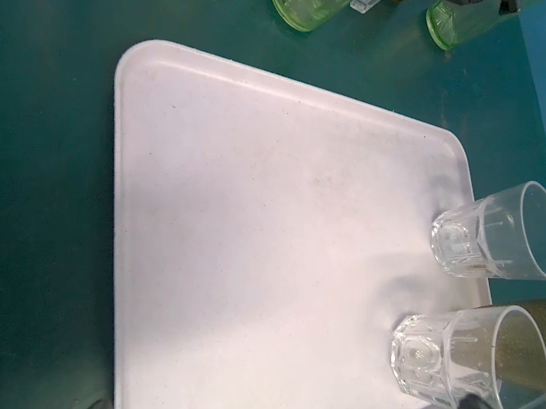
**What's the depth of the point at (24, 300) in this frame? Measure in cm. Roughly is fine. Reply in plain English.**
The camera is separated from the point at (24, 300) by 17 centimeters.

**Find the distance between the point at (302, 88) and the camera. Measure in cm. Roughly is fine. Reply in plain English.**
From the lens, the point at (302, 88) is about 28 centimeters away.

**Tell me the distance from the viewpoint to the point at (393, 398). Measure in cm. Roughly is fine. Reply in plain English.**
The distance from the camera to the point at (393, 398) is 27 centimeters.

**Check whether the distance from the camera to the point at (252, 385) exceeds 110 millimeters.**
Yes

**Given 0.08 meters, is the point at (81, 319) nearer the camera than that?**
No

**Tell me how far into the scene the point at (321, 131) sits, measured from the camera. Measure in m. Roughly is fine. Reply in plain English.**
Relative to the camera, the point at (321, 131) sits at a depth of 0.29 meters.

